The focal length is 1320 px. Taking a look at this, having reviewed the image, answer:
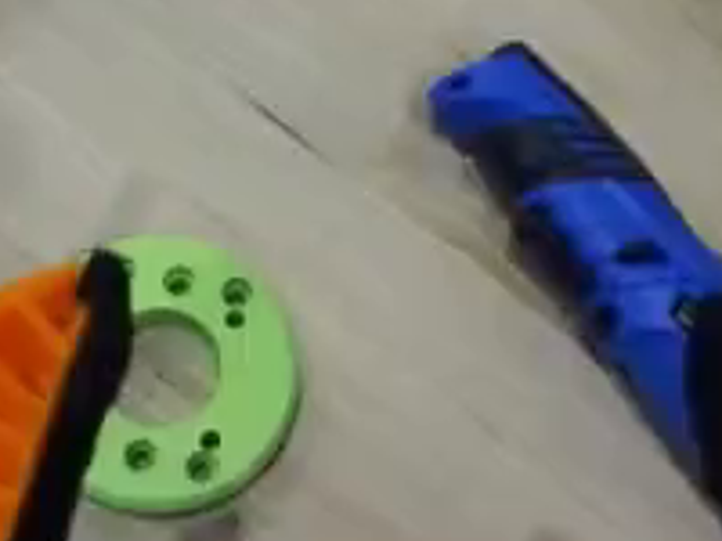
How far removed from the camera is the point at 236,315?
435 mm

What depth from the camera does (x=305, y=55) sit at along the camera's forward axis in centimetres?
47.8

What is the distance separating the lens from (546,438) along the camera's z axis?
448 mm

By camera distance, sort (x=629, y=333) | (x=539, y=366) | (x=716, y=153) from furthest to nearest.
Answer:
(x=716, y=153)
(x=539, y=366)
(x=629, y=333)

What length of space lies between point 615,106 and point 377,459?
0.531 feet

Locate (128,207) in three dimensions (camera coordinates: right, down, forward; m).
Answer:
(-0.079, -0.022, 0.451)

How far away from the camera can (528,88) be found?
445 millimetres

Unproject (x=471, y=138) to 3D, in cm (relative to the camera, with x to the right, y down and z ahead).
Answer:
(3.8, -4.5, 45.3)

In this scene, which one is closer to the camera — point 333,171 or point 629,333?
point 629,333

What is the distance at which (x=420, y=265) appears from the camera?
1.510 ft

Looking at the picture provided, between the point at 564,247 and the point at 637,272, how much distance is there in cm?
2.5

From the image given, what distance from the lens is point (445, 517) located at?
43.5 centimetres

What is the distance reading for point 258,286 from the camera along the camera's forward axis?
0.428 m

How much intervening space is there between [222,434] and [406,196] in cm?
11.2

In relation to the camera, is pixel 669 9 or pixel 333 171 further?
pixel 669 9

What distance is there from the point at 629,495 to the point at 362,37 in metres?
0.189

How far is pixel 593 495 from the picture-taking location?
0.444m

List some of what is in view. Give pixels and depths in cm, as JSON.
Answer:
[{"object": "screwdriver", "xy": [586, 247], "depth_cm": 43.1}]
